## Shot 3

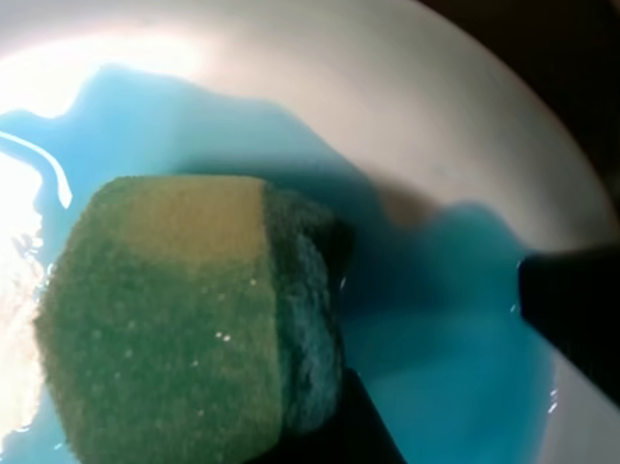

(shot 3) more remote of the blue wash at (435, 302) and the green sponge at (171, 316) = the blue wash
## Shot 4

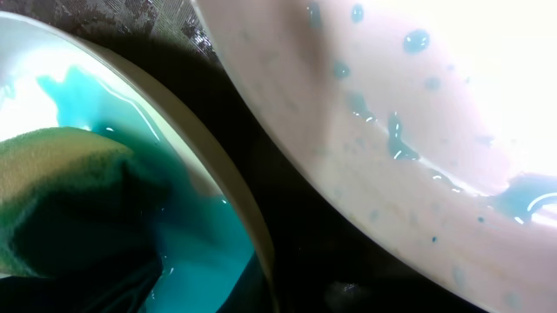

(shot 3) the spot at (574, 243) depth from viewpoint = 0.097 metres
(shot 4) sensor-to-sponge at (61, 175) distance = 0.088 metres
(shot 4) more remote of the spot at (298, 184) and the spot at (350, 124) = the spot at (298, 184)
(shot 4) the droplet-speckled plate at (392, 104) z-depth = 0.061 metres
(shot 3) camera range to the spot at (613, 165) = 0.096 metres
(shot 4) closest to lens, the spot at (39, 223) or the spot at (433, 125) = the spot at (433, 125)
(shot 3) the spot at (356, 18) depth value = 0.087 metres
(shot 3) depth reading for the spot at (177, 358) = 0.063 metres
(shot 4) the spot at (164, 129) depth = 0.094 metres
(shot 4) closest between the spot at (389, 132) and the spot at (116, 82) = the spot at (389, 132)
